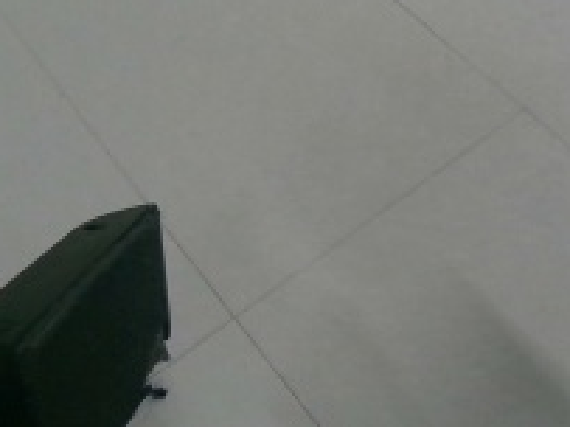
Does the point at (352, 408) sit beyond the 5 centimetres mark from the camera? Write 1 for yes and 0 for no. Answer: 1
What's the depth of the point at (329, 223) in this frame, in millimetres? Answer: 144 millimetres
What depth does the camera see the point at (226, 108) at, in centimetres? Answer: 16 centimetres
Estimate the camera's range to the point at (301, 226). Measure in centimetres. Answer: 14 centimetres
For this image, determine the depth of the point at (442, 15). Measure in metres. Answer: 0.18 metres
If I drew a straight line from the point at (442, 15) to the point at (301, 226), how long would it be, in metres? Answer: 0.08 metres
